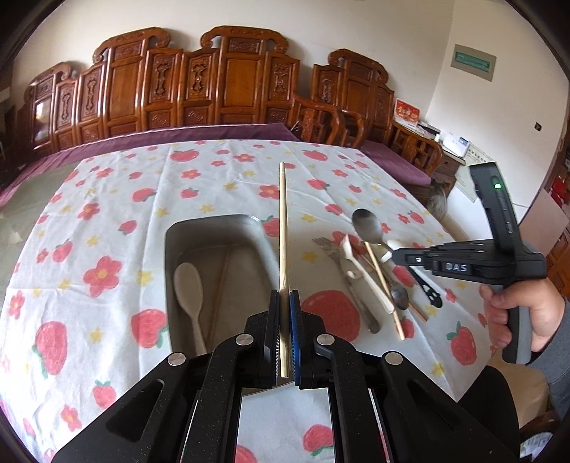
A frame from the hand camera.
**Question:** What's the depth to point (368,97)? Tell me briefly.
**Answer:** It's 49 inches away.

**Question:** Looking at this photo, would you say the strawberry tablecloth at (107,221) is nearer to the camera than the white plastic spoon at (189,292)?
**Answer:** No.

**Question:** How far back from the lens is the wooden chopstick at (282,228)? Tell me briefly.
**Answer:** Somewhere near 6 inches.

